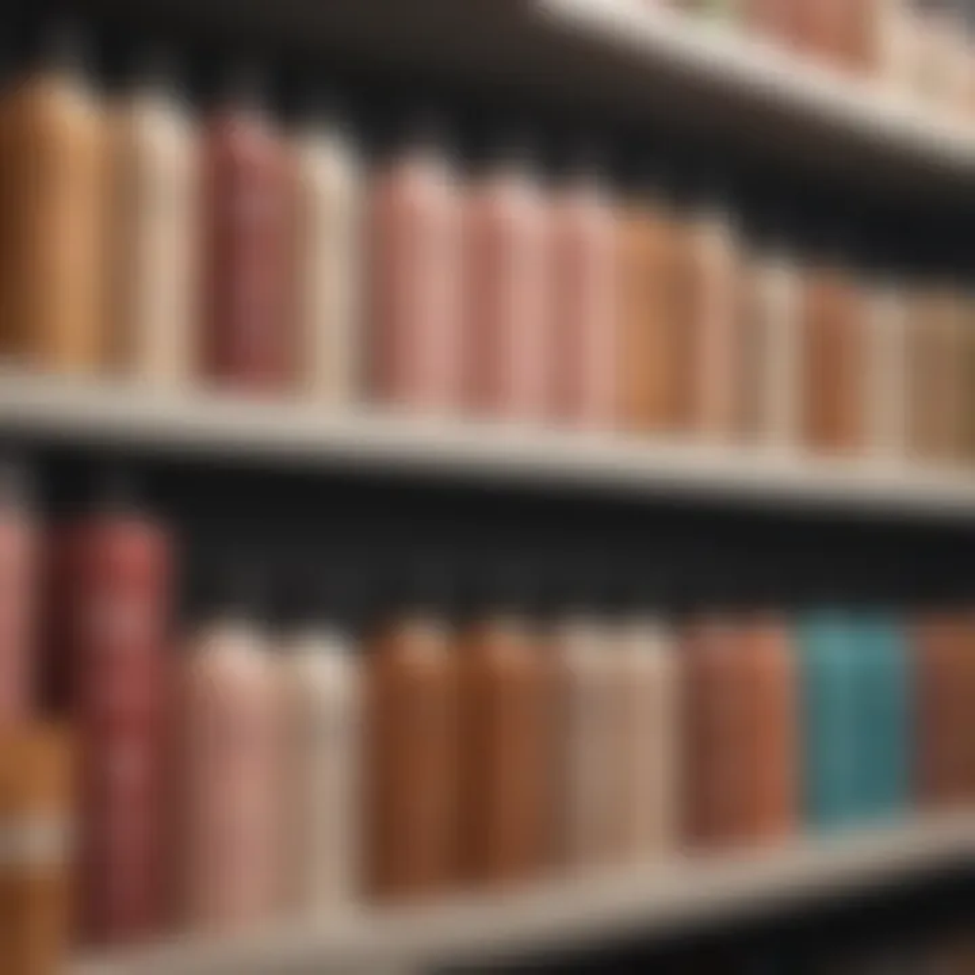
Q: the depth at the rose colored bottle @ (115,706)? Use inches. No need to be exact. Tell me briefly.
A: The z-distance from the camera to the rose colored bottle @ (115,706) is 61 in.
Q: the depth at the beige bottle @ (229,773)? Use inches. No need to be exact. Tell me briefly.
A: The z-distance from the camera to the beige bottle @ (229,773) is 62 in.
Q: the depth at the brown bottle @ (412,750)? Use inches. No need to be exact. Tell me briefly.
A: The z-distance from the camera to the brown bottle @ (412,750) is 66 in.
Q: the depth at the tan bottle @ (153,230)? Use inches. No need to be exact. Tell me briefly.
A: The z-distance from the camera to the tan bottle @ (153,230) is 62 in.
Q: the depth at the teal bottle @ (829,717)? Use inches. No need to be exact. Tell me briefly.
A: The z-distance from the camera to the teal bottle @ (829,717) is 79 in.
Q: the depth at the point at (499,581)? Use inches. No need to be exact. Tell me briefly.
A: The z-distance from the camera to the point at (499,581) is 79 in.
